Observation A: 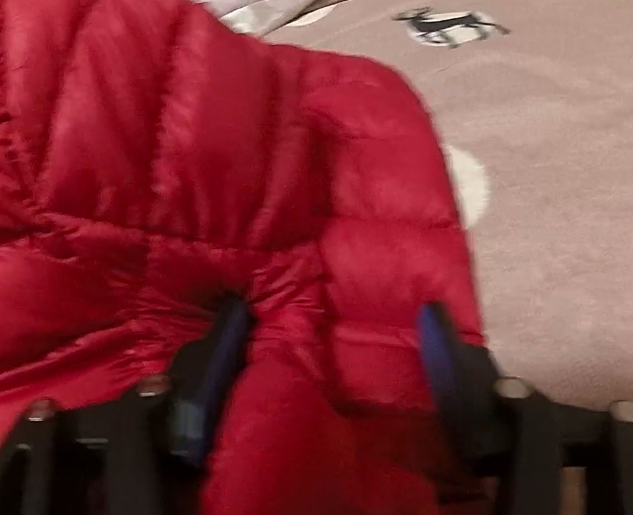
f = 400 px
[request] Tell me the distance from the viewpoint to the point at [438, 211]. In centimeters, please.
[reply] 14.2 cm
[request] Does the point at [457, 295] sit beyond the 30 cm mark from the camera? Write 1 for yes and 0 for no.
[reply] 0
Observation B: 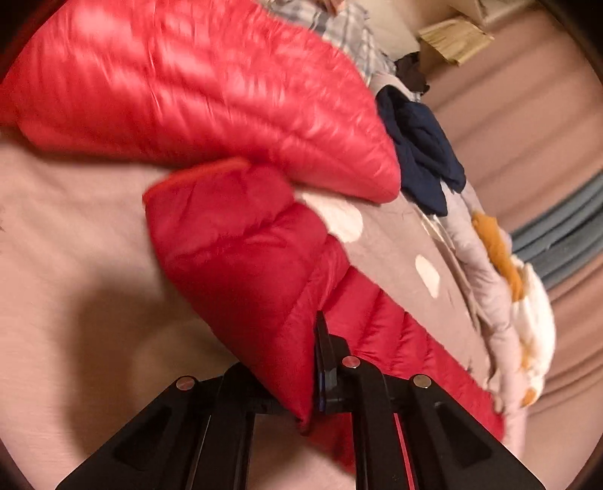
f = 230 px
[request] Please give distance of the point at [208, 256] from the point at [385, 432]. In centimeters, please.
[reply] 9.4 cm
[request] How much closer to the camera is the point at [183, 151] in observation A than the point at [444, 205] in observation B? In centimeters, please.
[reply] 33.7 cm
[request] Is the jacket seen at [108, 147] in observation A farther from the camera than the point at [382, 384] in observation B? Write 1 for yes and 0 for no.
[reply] 1
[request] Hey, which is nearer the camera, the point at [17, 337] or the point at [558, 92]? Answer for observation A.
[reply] The point at [17, 337]
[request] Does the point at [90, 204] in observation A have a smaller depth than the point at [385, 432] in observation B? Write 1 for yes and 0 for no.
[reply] 0
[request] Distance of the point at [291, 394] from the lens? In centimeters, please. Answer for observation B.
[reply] 7.3 cm
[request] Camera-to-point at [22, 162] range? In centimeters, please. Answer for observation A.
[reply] 8.9 cm
